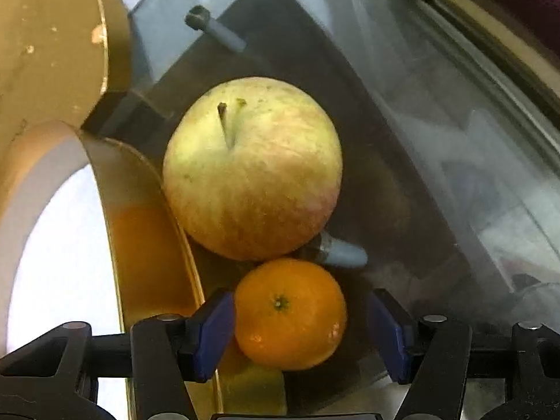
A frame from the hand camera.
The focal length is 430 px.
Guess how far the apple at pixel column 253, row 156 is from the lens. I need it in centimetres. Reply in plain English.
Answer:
The depth of the apple at pixel column 253, row 156 is 15.4 centimetres.
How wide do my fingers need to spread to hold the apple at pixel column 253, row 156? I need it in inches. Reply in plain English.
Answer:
The real-world width of the apple at pixel column 253, row 156 is close to 2.8 inches.
